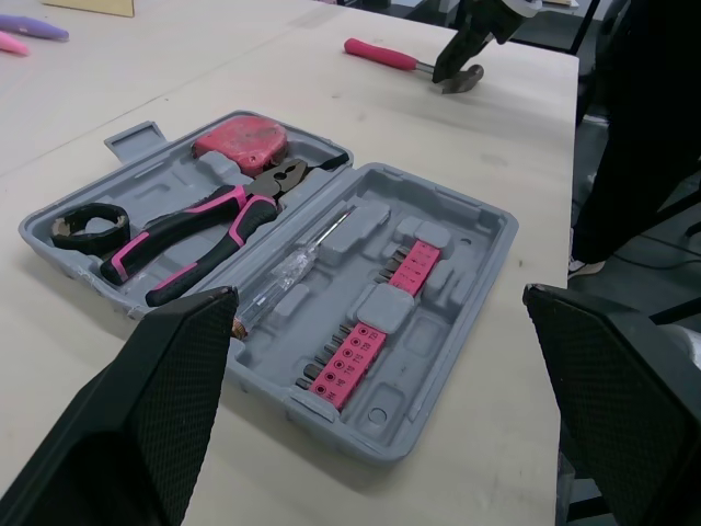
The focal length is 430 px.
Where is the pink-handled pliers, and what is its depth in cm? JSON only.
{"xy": [250, 219], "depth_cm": 26.5}
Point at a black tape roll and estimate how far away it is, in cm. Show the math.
Position in the image: (88, 221)
Endpoints: (54, 223), (129, 234)
Apparent size = sqrt((129 - 54)^2 + (234 - 223)^2) = 76 px
Actual size: about 4.2 cm
Distance from the camera = focal length * actual size / apparent size = 430 * 4.2 / 76 = 23.8 cm
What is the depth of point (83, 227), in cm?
25.6
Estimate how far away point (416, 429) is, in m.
0.170
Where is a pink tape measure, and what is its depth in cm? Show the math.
Position in the image: (240, 141)
Endpoints: (211, 130), (283, 156)
Apparent size = sqrt((283 - 211)^2 + (156 - 130)^2) = 77 px
Actual size: about 6.2 cm
Distance from the camera = focal length * actual size / apparent size = 430 * 6.2 / 77 = 34.6 cm
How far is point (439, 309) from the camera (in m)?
0.233
